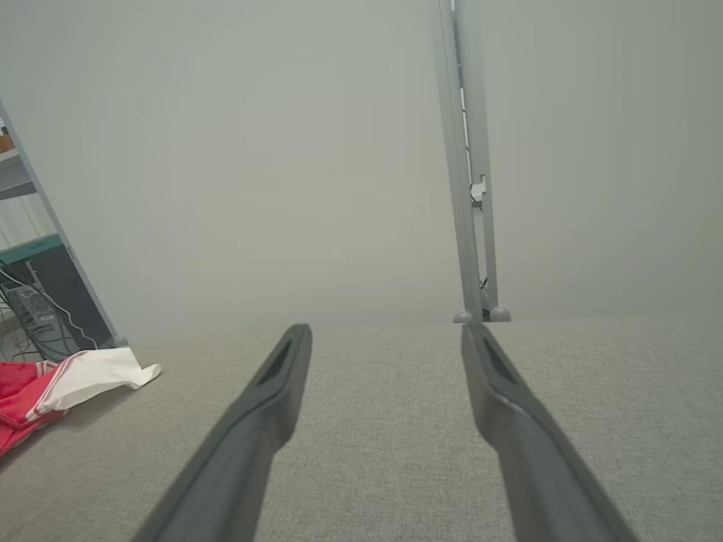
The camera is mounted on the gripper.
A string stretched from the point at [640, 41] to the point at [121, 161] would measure 95.9 cm.
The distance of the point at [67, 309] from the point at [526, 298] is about 163.6 cm.
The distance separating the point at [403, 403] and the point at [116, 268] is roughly 90.1 cm.
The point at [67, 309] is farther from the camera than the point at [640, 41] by 93.8 cm.
